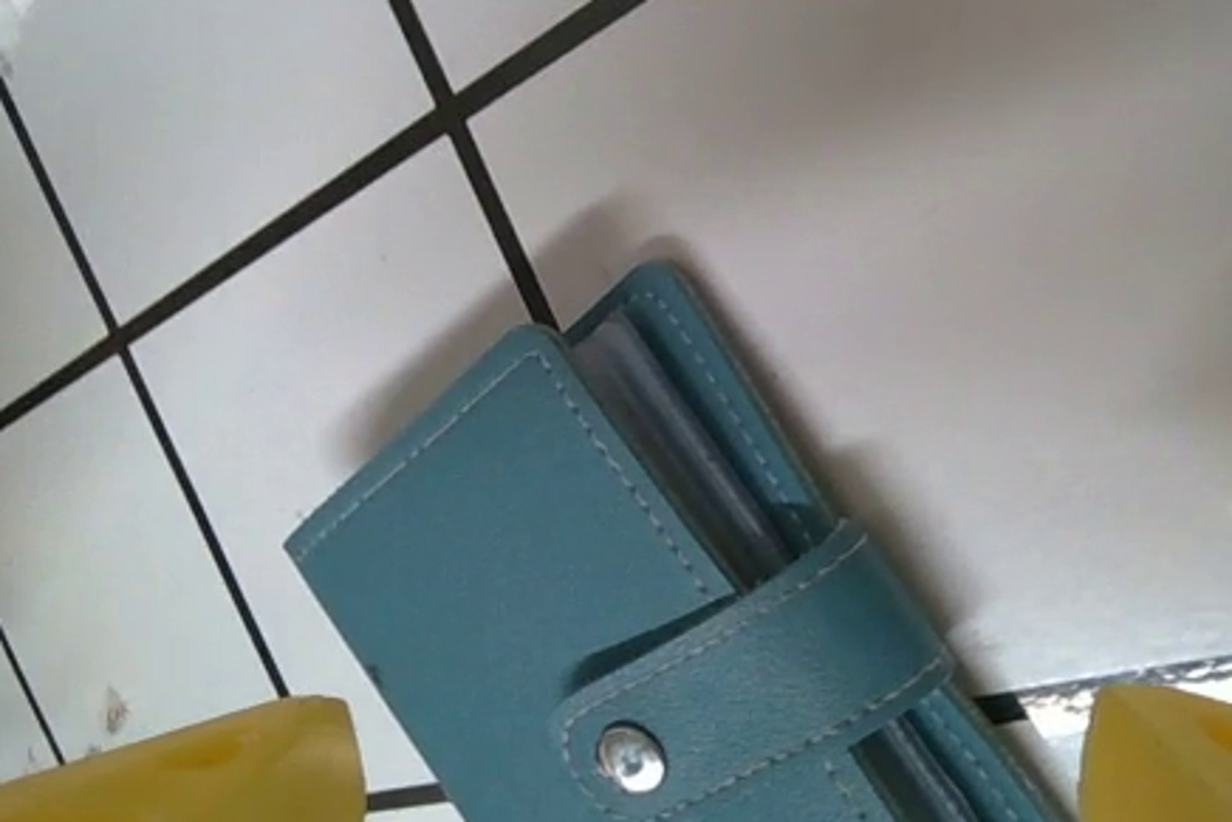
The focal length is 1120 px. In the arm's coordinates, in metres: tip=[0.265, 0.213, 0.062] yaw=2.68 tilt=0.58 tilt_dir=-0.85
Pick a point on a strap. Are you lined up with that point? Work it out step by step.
Strap: at (767, 642)
Spot straight below the gripper: (936, 522)
Offset right in the picture ≈ -0.015 m
Offset up in the picture ≈ -0.012 m
Picture right, in the arm's axes = (cos(yaw), sin(yaw)) = (cos(2.68), sin(2.68)) = (-0.895, 0.445)
Picture up, in the arm's axes = (-sin(yaw), cos(yaw)) = (-0.445, -0.895)
Move = offset right × picture right + offset up × picture up = -0.015 × (-0.895, 0.445) + (-0.012) × (-0.445, -0.895) = (0.019, 0.004) m
Goal = tip + move = (0.265, 0.213) + (0.019, 0.004) = (0.284, 0.217) m
Length of the move = √(0.019² + 0.004²) = 0.019 m
Lined up (within 0.02 m)? 0.019 < 0.02, so yes
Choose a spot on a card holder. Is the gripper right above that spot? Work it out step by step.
Card holder: at (640, 693)
Spot straight below the gripper: (936, 522)
Offset right in the picture ≈ -0.031 m
Offset up in the picture ≈ -0.022 m
Picture right, in the arm's axes = (cos(yaw), sin(yaw)) = (cos(2.68), sin(2.68)) = (-0.895, 0.445)
Picture up, in the arm's axes = (-sin(yaw), cos(yaw)) = (-0.445, -0.895)
Move = offset right × picture right + offset up × picture up = -0.031 × (-0.895, 0.445) + (-0.022) × (-0.445, -0.895) = (0.038, 0.006) m
Goal = tip + move = (0.265, 0.213) + (0.038, 0.006) = (0.303, 0.219) m
Length of the move = √(0.038² + 0.006²) = 0.038 m
Lined up (within 0.02 m)? 0.038 ≥ 0.02, so no
